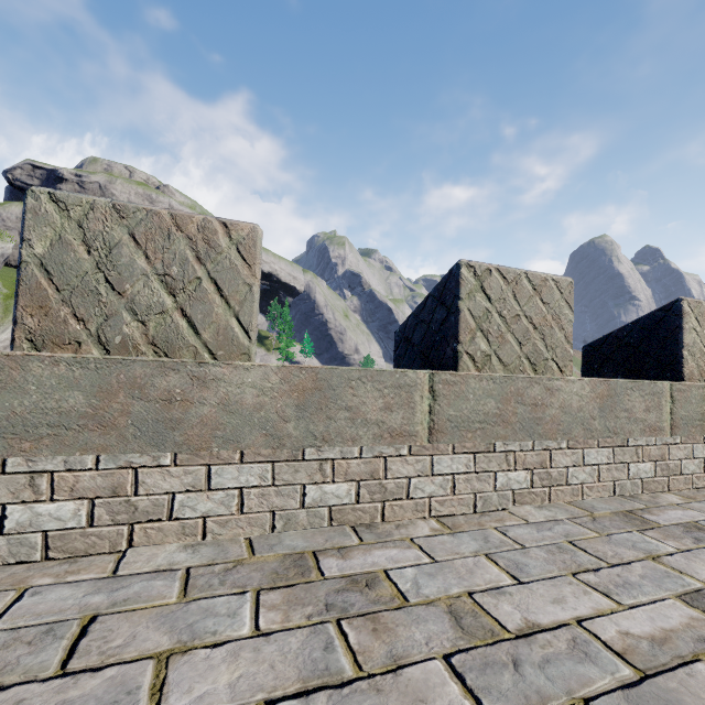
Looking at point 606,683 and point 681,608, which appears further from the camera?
point 681,608

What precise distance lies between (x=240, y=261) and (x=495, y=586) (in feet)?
7.90

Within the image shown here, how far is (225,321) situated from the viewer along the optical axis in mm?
2383

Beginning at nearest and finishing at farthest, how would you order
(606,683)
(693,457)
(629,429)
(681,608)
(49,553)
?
(606,683)
(681,608)
(49,553)
(629,429)
(693,457)

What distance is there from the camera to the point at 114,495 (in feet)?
6.27

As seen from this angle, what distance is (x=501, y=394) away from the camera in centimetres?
278

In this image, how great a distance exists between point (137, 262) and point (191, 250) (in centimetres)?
33

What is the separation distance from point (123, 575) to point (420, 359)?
9.02ft

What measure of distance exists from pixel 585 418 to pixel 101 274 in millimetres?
3816

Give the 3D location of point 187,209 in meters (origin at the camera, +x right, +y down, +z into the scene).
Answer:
(-33.00, -28.58, 70.62)

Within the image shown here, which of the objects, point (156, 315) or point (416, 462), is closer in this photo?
point (156, 315)

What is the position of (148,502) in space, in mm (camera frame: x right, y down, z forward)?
(-1138, 838, 1964)

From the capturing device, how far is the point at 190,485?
2035 millimetres

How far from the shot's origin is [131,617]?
4.66 feet

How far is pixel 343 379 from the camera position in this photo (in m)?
2.35

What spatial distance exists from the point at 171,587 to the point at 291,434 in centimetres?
94

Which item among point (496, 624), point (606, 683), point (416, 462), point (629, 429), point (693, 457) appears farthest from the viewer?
point (693, 457)

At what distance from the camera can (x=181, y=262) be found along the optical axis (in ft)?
7.56

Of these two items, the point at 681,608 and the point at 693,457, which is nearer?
the point at 681,608

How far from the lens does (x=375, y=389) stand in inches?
95.4

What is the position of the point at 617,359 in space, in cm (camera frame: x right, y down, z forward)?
(348, 9, 463)

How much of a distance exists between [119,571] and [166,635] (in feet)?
1.98

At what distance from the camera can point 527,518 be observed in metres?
2.61
